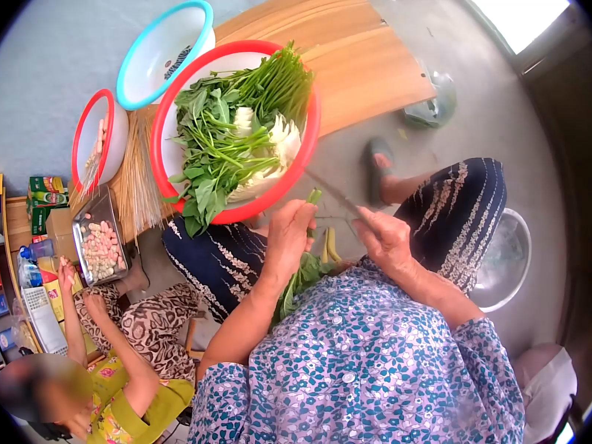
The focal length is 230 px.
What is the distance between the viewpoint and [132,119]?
0.570 meters

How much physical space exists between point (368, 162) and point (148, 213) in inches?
27.76

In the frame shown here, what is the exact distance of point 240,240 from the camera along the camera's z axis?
48.9cm

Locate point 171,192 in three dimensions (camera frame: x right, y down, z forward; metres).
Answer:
(-0.270, -0.064, 0.436)

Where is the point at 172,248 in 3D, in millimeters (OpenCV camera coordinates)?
(-242, 52, 397)

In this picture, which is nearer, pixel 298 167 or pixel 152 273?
pixel 298 167

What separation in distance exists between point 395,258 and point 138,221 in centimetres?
71.9

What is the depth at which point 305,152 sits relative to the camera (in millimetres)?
349

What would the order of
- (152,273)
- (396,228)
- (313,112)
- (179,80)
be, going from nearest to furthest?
1. (396,228)
2. (313,112)
3. (179,80)
4. (152,273)

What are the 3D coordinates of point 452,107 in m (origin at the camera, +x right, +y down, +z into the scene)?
(0.452, -0.331, 0.482)

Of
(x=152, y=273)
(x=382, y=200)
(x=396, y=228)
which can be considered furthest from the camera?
(x=152, y=273)

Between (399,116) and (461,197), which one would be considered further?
(399,116)

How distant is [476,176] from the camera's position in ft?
0.906

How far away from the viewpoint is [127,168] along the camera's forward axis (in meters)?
0.592

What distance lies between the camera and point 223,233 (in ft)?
1.507

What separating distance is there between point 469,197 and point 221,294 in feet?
1.544

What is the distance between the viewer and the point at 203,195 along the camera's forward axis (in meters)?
0.354

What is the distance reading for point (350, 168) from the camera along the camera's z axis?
2.422 ft

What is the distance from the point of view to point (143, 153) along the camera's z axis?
57.6 cm

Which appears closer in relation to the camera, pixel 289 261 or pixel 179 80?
pixel 289 261

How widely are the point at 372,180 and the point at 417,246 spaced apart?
35.3 centimetres

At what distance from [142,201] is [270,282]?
21.99 inches

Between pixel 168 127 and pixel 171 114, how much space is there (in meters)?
0.034
